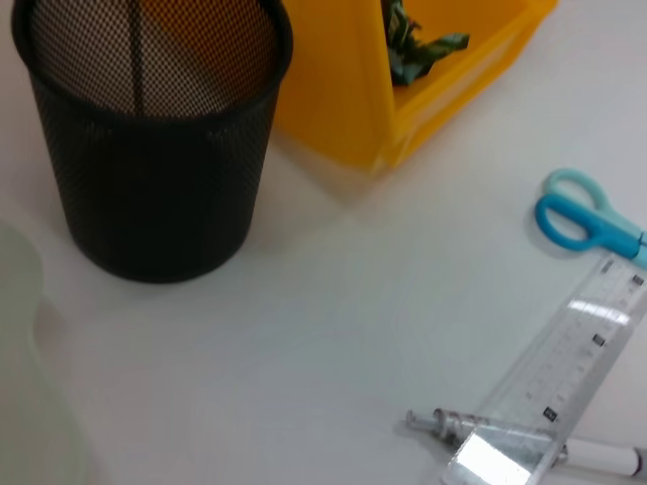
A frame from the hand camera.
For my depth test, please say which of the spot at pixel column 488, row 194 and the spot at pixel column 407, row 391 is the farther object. The spot at pixel column 488, row 194.
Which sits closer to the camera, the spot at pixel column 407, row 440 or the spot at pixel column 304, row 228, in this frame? It looks like the spot at pixel column 407, row 440 is nearer.
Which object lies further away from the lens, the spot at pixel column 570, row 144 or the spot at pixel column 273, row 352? It would be the spot at pixel column 570, row 144.
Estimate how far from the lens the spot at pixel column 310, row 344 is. It's roughly 13.2 inches from the lens.
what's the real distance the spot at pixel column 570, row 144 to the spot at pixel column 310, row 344 I'd say 9.6 inches.
